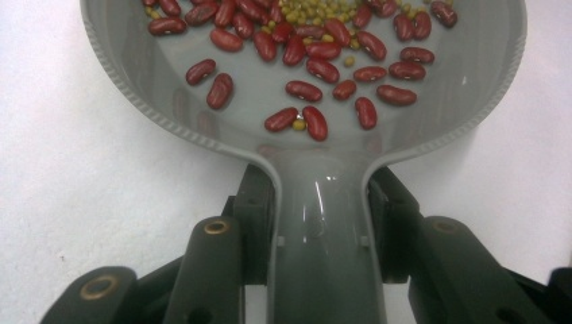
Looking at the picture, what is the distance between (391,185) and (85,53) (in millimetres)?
157

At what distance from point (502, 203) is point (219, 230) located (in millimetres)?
144

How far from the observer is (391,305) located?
0.320ft

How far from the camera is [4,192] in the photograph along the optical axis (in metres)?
0.123

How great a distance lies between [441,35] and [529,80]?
2.35 inches

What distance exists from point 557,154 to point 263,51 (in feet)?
0.538

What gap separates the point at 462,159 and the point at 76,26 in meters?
0.210

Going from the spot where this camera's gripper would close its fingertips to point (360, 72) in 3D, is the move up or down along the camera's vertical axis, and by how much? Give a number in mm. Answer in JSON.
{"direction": "up", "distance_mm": 51}

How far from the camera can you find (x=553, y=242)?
5.54 inches

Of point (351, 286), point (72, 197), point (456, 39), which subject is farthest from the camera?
point (456, 39)

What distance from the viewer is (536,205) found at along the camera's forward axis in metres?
0.146

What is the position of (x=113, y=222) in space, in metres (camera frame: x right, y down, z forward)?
(-0.073, 0.025, 0.123)

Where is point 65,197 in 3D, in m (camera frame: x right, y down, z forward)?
(-0.094, 0.015, 0.124)

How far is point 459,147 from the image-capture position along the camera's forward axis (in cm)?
15.2

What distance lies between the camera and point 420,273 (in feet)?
0.210

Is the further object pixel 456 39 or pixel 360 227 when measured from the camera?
pixel 456 39

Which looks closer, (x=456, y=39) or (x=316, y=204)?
(x=316, y=204)

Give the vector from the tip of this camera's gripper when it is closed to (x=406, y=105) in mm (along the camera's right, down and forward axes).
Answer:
(45, -33, 19)

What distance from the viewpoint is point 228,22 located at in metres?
0.140

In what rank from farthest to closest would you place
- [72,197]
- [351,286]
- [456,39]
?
[456,39]
[72,197]
[351,286]

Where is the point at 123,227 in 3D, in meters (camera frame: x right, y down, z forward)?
(-0.069, 0.028, 0.123)

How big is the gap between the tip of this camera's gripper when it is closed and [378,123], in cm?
4.2

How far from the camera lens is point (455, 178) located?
0.478 ft

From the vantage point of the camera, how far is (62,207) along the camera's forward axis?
0.403ft

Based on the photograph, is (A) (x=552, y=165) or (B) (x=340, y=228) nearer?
(B) (x=340, y=228)

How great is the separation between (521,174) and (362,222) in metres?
0.125

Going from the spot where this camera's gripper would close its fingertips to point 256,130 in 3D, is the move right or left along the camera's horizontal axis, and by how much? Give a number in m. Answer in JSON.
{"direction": "left", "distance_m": 0.021}
